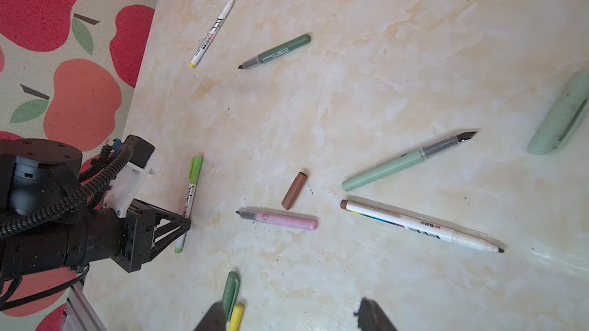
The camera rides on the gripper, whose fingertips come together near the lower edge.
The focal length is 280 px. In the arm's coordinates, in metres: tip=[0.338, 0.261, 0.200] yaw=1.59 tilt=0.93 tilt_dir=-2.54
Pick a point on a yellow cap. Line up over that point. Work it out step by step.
Yellow cap: pixel (238, 308)
Spot straight below the gripper: (420, 266)
Offset right in the picture ≈ -0.208 m
Offset up in the picture ≈ -0.054 m
Picture right, in the arm's axes = (cos(yaw), sin(yaw)) = (cos(1.59), sin(1.59)) = (-0.019, 1.000)
Picture up, in the arm's axes = (-sin(yaw), cos(yaw)) = (-1.000, -0.019)
Move = offset right × picture right + offset up × picture up = -0.208 × (-0.019, 1.000) + (-0.054) × (-1.000, -0.019) = (0.058, -0.207) m
New position = tip + move = (0.338, 0.261) + (0.058, -0.207) = (0.396, 0.054) m
Length of the move = √(0.058² + (-0.207)²) = 0.215 m
Lined up before moving (within 0.02 m)? 0.215 ≥ 0.02, so no
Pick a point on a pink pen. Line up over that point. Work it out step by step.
Pink pen: pixel (261, 216)
Spot straight below the gripper: (420, 266)
Offset right in the picture ≈ -0.171 m
Offset up in the picture ≈ 0.045 m
Picture right, in the arm's axes = (cos(yaw), sin(yaw)) = (cos(1.59), sin(1.59)) = (-0.019, 1.000)
Picture up, in the arm's axes = (-sin(yaw), cos(yaw)) = (-1.000, -0.019)
Move = offset right × picture right + offset up × picture up = -0.171 × (-0.019, 1.000) + 0.045 × (-1.000, -0.019) = (-0.042, -0.172) m
New position = tip + move = (0.338, 0.261) + (-0.042, -0.172) = (0.296, 0.089) m
Length of the move = √((-0.042)² + (-0.172)²) = 0.177 m
Lined up before moving (within 0.02 m)? 0.177 ≥ 0.02, so no
